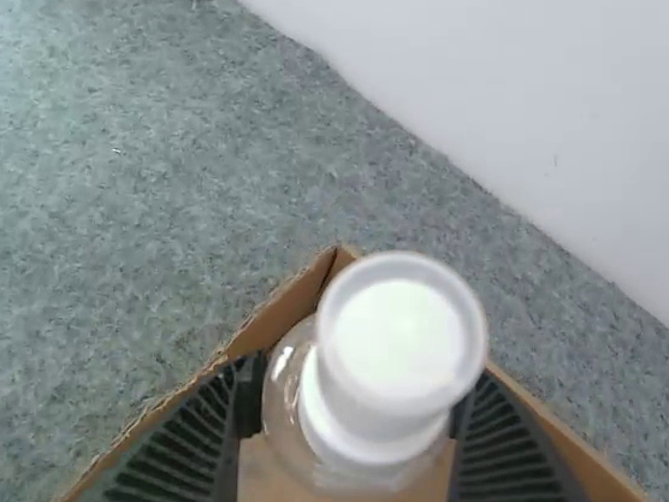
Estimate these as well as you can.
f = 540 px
Are the camera and the cardboard box seen at column 297, row 300 separated by more than 0.5 meters? -> no
Report the depth value at the point at column 53, row 210. Tell me briefly. -> Roughly 0.269 meters.
Estimate the distance between the camera and the point at column 490, row 200. Answer in a sentence. -> The depth is 0.336 meters.
From the camera's point of view, is the point at column 507, row 307 more than 0.5 meters away? -> no
What's the range from the camera to the point at column 148, row 456? Tell me briefly. -> About 0.090 meters.
Is the distance from the camera to the point at column 664, row 296 greater than the distance to the point at column 55, row 251? -> yes
How far is the point at column 232, row 182 from where the picture was taken? Answer in a sentence. -> The depth is 0.299 meters.
